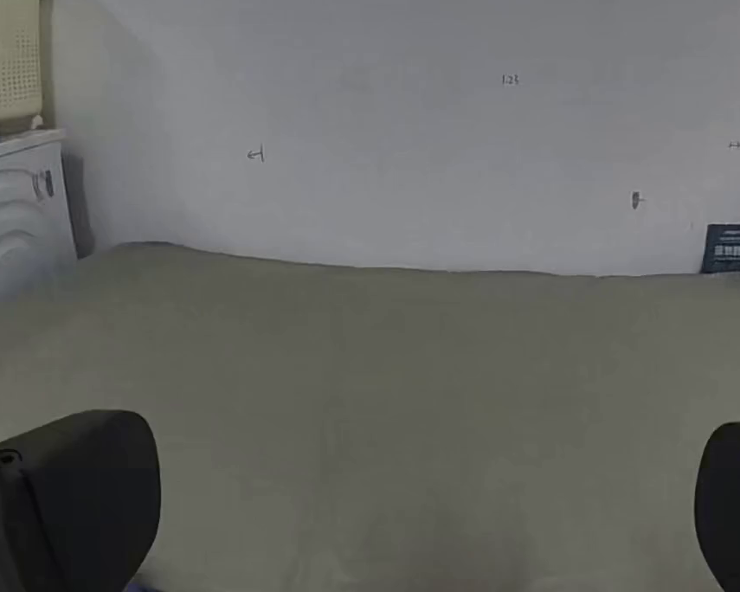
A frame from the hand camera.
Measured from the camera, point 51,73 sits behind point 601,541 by 78.4 cm.
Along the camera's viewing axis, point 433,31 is 100.1 cm out.
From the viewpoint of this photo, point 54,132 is 116.7 cm away.
